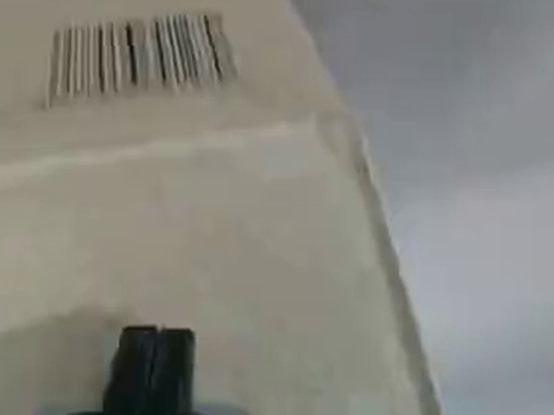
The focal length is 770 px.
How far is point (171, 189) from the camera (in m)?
0.18
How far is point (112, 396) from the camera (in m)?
0.12
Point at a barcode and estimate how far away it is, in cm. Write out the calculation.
Pixel: (179, 50)
Edges: (51, 64), (228, 47)
Size in the image = √((228 − 51)² + (64 − 47)²) = 178 px
Physical size ≈ 5.2 cm
Depth = focal length × physical size ÷ size in the image = 770 × 5.2 ÷ 178 = 22.5 cm
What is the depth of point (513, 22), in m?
0.42
